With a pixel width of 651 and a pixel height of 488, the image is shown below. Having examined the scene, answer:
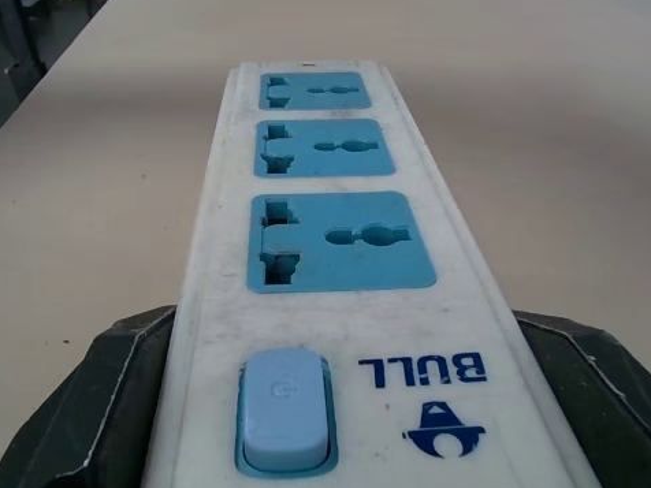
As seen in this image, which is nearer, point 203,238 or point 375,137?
point 203,238

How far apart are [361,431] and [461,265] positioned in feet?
0.131

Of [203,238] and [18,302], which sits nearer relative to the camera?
[203,238]

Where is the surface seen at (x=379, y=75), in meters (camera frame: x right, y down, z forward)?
(0.017, -0.053, 0.173)

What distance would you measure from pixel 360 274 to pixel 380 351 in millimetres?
19

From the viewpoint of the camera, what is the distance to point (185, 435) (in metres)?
0.067

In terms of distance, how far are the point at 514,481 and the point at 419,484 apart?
0.038 feet

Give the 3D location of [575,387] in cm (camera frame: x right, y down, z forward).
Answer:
(3.4, 1.9, 7.4)

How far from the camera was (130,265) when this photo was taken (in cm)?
16.1

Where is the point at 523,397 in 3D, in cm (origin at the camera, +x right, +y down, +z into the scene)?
(2.7, 2.1, 7.3)

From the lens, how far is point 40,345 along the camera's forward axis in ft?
0.440

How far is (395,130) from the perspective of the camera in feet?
0.464

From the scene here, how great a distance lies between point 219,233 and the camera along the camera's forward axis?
10.5cm

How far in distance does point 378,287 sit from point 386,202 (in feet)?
0.092

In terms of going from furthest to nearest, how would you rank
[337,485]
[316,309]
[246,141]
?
[246,141] → [316,309] → [337,485]

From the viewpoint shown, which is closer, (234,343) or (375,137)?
(234,343)

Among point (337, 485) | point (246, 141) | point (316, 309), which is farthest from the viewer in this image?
point (246, 141)

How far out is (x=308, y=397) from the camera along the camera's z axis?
6.8 cm

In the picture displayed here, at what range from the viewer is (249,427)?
0.211 ft

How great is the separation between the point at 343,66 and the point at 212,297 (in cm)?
11.5

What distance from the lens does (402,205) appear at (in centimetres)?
11.2

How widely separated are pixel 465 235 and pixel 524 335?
0.025m

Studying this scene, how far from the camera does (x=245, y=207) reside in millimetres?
112
